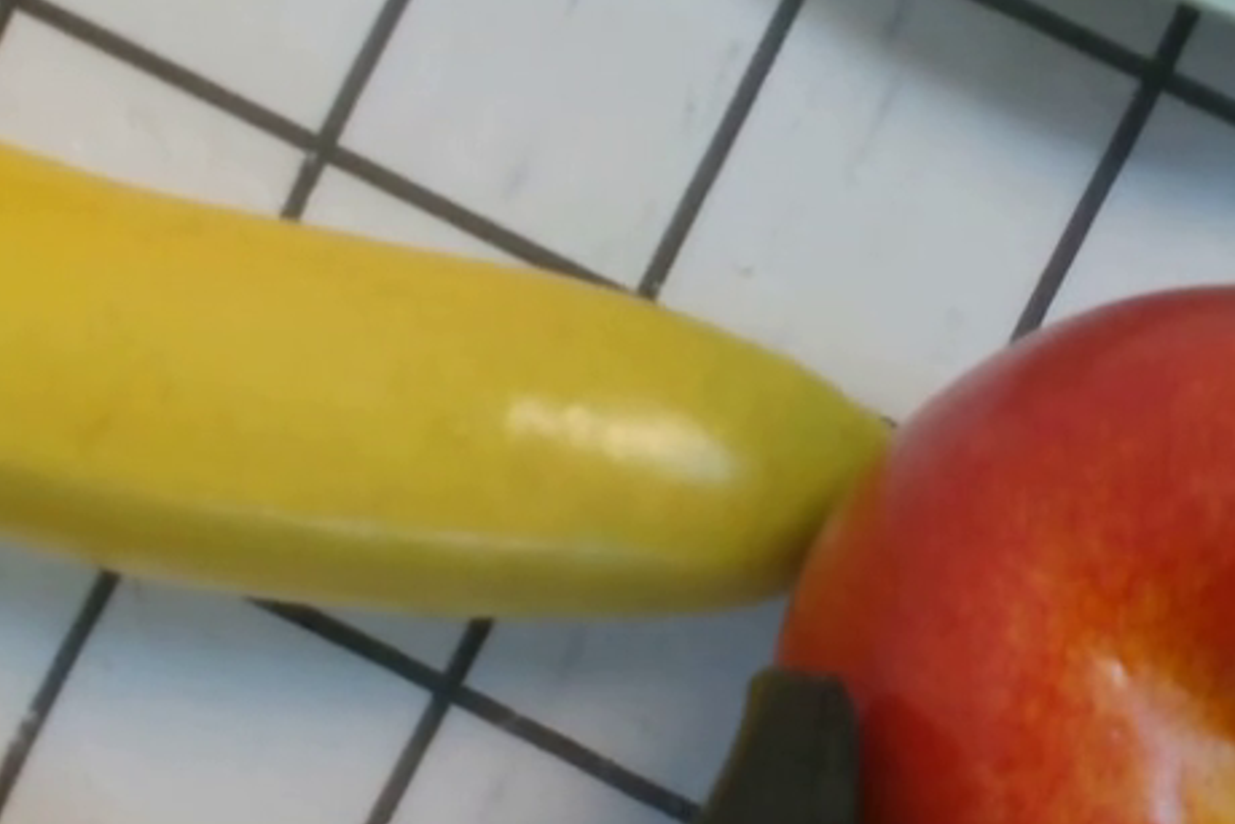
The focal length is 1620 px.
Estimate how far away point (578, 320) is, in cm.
15.5
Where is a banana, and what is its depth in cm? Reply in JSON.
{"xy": [151, 385], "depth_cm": 14.9}
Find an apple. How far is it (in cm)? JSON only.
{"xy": [1209, 613], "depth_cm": 10.2}
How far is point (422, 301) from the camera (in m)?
0.153
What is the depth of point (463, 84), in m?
0.193
